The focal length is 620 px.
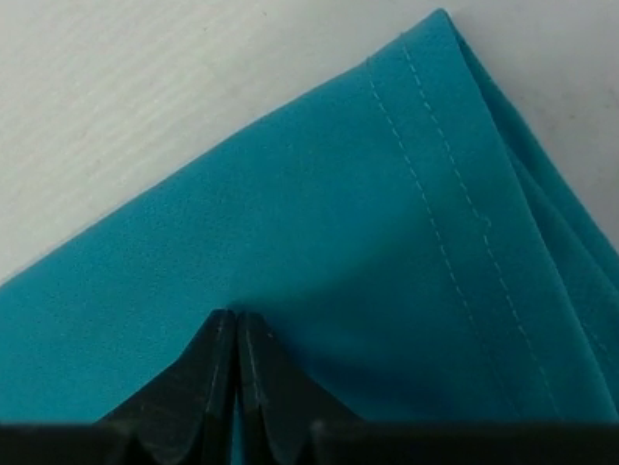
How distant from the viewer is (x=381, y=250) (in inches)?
5.56

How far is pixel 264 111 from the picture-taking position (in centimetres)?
15.2

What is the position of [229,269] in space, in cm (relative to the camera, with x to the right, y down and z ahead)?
(-2.0, 0.9, 15.0)

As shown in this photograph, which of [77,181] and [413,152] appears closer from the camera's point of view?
[413,152]

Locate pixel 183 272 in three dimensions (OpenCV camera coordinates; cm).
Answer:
(-3.2, 1.0, 15.4)

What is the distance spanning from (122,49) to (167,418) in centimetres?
11.3

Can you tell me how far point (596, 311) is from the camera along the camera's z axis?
134 mm

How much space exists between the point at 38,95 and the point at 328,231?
3.59 inches

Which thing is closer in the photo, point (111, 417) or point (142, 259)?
point (111, 417)

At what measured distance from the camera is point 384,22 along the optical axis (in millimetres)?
145

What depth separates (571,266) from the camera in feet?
0.442

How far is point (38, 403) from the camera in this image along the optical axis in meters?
0.164

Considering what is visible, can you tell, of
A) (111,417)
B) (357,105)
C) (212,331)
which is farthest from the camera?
(357,105)

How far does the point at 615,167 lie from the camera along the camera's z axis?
5.31 inches

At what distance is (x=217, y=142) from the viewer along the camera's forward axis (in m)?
0.155

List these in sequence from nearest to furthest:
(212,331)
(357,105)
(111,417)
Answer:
1. (111,417)
2. (212,331)
3. (357,105)

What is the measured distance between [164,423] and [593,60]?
114 mm

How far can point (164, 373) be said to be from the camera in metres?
0.099

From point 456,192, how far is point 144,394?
81 mm

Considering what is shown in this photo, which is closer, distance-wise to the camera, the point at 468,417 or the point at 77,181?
the point at 468,417

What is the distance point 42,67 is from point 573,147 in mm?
135

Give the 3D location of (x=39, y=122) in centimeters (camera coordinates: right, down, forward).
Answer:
(-7.6, -3.1, 16.6)
